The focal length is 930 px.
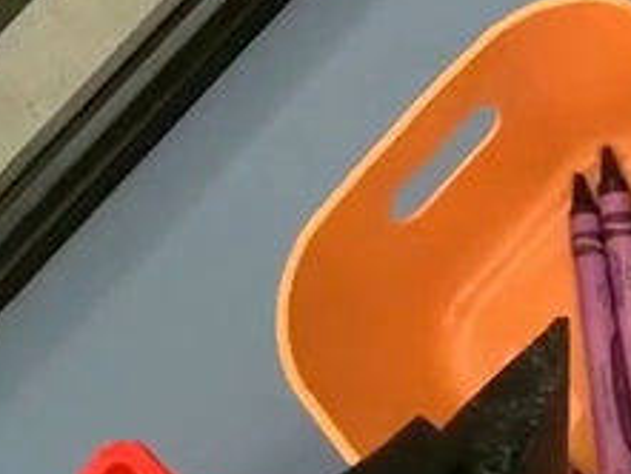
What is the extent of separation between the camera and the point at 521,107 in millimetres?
207

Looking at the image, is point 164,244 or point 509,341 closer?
point 509,341

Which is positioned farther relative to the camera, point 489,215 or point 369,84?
point 369,84

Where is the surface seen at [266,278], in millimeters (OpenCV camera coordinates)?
(-12, 12, 278)

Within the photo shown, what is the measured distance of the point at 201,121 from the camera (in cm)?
30.6

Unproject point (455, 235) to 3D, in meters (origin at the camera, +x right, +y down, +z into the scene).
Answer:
(0.034, 0.000, 0.222)

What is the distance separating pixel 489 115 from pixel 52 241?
0.155 metres

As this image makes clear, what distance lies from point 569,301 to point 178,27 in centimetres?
14.8

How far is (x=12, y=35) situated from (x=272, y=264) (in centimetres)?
151.5

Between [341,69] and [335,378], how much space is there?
0.116m

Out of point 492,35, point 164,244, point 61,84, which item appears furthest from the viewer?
point 61,84

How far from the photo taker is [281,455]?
10.25 inches

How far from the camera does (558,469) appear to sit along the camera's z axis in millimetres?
81

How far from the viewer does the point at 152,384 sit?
0.944ft

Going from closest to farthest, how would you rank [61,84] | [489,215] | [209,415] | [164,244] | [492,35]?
[492,35], [489,215], [209,415], [164,244], [61,84]

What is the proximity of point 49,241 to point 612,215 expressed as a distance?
18.0 centimetres

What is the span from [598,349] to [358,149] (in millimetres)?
98

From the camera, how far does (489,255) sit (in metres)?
0.232

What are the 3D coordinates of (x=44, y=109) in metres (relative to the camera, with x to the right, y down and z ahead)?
(-0.410, -0.203, 1.597)

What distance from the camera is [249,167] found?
292 millimetres

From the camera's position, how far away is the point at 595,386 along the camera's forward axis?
8.16 inches

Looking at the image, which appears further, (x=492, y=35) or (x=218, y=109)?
(x=218, y=109)

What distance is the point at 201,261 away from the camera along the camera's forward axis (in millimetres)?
291
